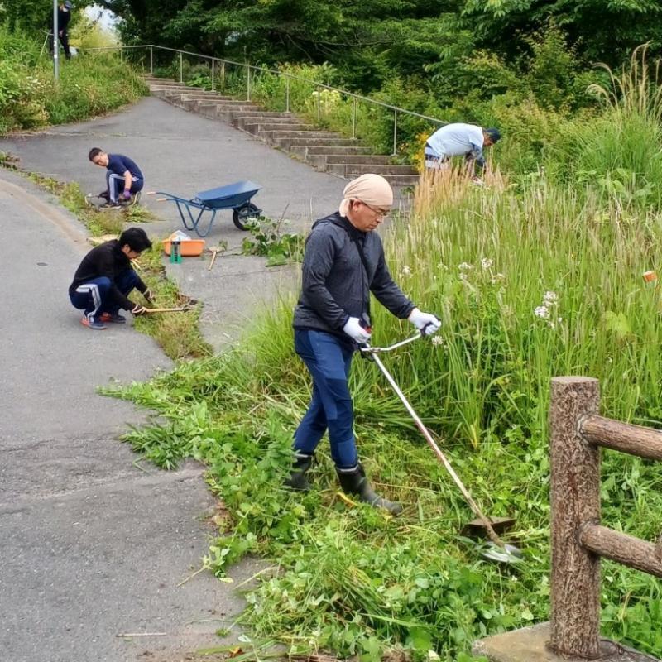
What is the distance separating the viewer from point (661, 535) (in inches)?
122

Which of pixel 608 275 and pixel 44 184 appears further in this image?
pixel 44 184

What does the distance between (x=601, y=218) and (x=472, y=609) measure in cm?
362

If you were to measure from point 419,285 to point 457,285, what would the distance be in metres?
0.43

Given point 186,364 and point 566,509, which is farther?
point 186,364

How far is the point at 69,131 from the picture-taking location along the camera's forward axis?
20.2 metres

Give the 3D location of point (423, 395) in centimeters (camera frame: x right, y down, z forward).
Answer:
(60, 42, 631)

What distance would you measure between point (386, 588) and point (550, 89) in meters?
12.5

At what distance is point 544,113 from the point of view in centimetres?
1265

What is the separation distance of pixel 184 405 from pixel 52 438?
3.13 feet

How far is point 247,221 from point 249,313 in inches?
169

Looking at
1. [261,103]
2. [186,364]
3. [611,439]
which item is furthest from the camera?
[261,103]

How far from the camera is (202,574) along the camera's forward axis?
459cm

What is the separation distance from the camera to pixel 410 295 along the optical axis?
682 centimetres

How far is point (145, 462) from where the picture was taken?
19.3ft

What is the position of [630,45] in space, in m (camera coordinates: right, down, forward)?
(5.27, -5.03, 17.19)

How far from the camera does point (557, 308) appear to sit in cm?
595

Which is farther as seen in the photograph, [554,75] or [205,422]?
[554,75]

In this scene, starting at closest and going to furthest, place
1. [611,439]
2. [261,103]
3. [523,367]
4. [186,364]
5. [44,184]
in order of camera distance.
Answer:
[611,439], [523,367], [186,364], [44,184], [261,103]

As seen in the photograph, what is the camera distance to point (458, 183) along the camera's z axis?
880cm

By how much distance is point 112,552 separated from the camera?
4.79 m

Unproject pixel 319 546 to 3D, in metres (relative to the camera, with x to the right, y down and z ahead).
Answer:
(-0.06, 1.03, 4.68)

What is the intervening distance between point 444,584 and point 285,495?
4.39 feet
